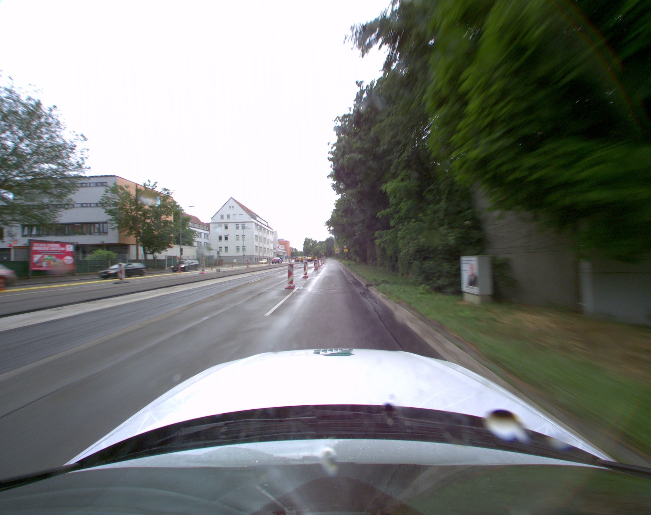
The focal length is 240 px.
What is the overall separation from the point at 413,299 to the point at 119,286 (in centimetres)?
1526

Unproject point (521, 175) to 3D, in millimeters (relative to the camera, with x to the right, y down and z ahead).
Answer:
(3480, -1437, 4431)

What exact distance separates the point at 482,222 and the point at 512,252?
1.54 m

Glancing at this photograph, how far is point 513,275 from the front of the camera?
7.27 meters

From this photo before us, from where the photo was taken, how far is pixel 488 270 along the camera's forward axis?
779cm

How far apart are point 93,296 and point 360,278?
12.9 meters

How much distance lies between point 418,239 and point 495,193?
4540 mm

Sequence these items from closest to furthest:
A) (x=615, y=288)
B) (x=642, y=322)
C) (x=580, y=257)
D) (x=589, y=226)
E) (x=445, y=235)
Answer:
1. (x=580, y=257)
2. (x=589, y=226)
3. (x=642, y=322)
4. (x=615, y=288)
5. (x=445, y=235)

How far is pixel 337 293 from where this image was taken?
34.0 feet

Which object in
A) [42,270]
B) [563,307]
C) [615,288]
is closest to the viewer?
[615,288]

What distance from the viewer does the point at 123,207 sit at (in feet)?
111

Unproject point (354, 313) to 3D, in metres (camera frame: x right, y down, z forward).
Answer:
(0.65, 1.54, 6.59)

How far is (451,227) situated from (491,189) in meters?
4.38

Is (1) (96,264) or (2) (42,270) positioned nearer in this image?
(2) (42,270)

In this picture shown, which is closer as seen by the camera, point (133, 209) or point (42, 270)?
point (42, 270)

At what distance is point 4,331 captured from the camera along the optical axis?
5.54 metres

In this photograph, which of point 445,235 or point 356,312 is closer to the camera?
point 356,312

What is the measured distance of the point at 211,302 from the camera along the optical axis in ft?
28.4

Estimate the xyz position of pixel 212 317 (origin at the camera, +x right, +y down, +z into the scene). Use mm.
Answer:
(-3132, 1606, 6479)

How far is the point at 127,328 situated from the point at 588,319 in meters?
10.2

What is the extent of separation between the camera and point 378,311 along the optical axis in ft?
22.6

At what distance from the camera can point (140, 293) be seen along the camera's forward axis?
11.4 meters

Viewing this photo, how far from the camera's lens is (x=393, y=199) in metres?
12.6
